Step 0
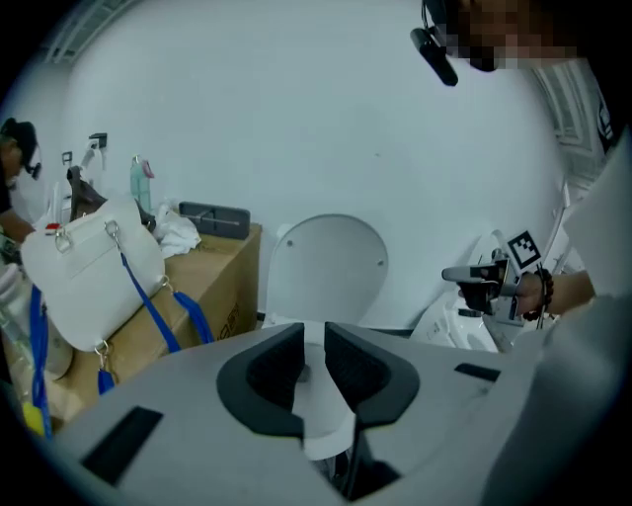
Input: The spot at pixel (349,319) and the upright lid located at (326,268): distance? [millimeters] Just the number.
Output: 243
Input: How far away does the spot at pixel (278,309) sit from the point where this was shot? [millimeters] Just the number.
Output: 501
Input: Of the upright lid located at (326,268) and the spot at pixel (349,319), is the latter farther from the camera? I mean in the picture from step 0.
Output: yep
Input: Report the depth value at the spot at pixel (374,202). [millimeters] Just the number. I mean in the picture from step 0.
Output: 585
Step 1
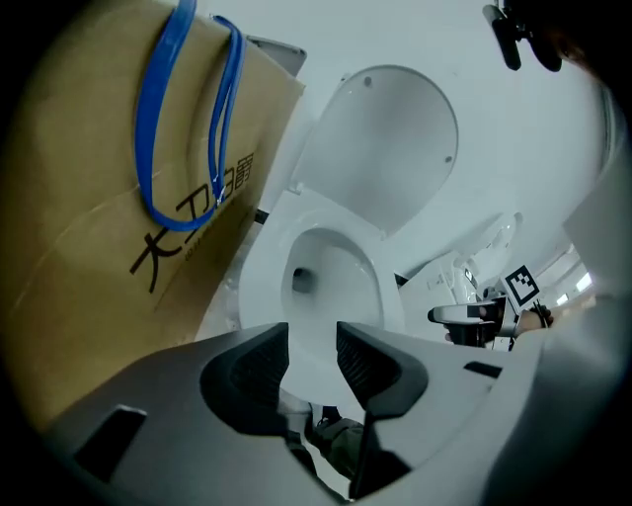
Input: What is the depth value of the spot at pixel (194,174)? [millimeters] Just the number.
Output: 146
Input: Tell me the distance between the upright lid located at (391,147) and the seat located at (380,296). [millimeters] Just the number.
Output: 365
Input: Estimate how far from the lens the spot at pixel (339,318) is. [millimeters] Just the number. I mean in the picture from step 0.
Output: 527
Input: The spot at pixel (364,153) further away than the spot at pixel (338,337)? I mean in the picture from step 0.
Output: yep
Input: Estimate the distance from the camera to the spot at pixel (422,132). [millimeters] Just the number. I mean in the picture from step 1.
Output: 253
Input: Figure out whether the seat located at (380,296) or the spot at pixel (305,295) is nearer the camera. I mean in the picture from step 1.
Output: seat located at (380,296)
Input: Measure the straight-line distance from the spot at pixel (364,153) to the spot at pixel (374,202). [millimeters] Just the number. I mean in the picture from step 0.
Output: 199
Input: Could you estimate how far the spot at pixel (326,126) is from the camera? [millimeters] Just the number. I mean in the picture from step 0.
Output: 462
